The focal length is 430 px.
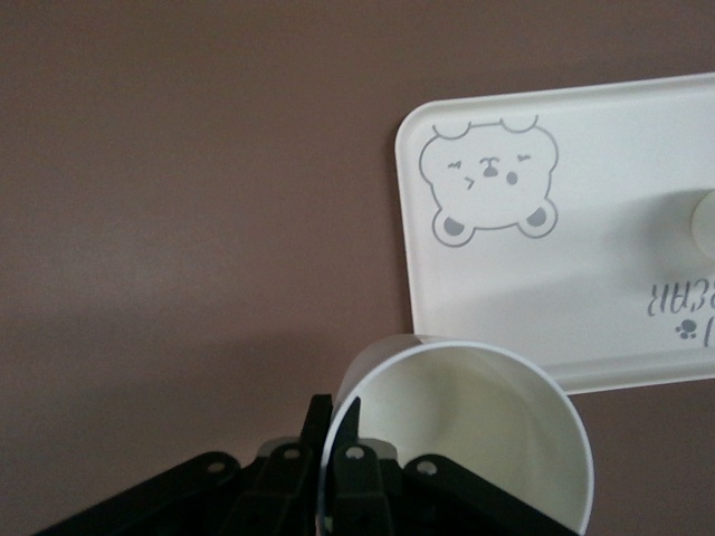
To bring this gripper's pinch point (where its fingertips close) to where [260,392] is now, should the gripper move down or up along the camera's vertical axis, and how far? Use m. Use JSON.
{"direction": "down", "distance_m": 0.027}

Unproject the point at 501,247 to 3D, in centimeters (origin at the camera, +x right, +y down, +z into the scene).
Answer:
(10.3, -1.9, 31.9)

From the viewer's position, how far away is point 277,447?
0.124 m

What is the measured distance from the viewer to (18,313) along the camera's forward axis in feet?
1.046

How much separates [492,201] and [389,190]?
0.249ft

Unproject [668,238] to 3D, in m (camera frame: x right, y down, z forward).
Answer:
(0.230, -0.026, 0.320)

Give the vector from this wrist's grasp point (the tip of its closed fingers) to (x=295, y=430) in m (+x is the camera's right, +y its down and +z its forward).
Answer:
(-0.039, 0.056, 0.160)

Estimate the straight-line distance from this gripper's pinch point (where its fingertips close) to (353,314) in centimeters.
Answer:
16.1

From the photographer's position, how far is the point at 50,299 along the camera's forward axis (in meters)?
0.319

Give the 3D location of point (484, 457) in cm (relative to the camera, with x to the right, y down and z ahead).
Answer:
(5.3, 7.9, 18.5)

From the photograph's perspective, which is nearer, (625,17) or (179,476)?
(179,476)

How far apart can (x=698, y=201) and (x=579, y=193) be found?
3.55 inches

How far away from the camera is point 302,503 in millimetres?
102

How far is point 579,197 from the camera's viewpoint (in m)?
0.318

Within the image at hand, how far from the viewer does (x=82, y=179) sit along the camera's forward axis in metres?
0.315

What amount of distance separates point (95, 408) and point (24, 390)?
0.055m

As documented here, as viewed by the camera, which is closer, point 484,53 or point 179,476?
point 179,476

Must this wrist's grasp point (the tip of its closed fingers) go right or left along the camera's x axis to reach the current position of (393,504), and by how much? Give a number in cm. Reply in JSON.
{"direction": "right", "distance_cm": 1.8}

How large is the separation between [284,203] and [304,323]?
0.089 meters

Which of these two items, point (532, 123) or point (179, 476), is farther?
point (532, 123)

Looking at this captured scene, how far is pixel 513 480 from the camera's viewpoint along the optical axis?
0.167 meters

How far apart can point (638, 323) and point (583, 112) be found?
0.534 feet

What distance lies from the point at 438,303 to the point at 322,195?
4.57 inches

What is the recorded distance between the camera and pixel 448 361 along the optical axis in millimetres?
197

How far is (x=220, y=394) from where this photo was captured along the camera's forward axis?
32.3cm
